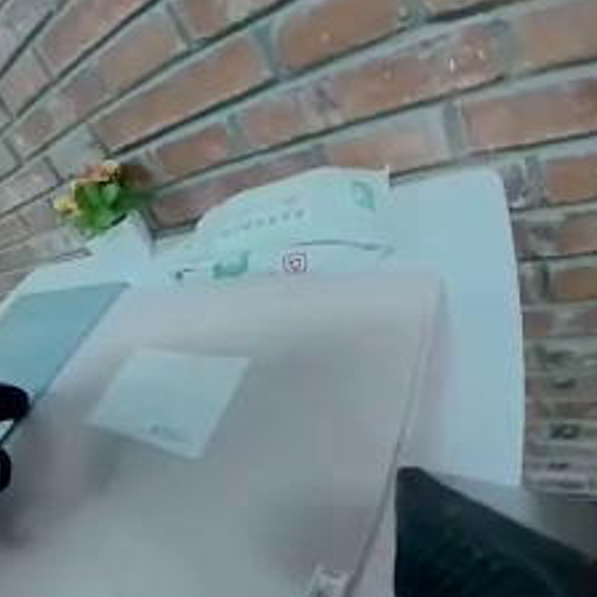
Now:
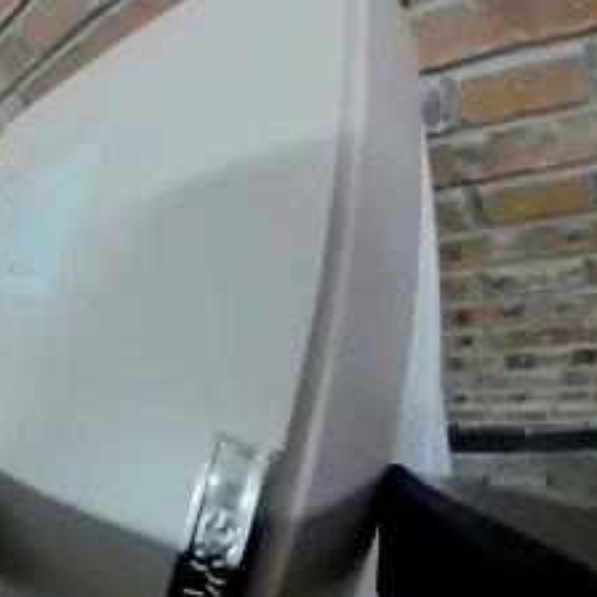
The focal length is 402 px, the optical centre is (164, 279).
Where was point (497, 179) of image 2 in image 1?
[567, 258]
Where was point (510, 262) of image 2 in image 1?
[569, 337]
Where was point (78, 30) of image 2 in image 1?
[160, 71]
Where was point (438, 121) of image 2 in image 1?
[518, 197]
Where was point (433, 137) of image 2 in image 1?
[510, 212]
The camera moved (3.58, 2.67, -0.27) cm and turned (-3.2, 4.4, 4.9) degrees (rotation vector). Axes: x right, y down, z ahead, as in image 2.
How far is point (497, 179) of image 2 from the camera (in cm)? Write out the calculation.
Same point in image 1: (567, 258)
Lens distortion: too large to triangulate
Depth ~ 31.0 cm
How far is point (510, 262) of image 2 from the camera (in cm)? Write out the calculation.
Same point in image 1: (569, 337)
Lens distortion: too large to triangulate
Depth ~ 36.3 cm
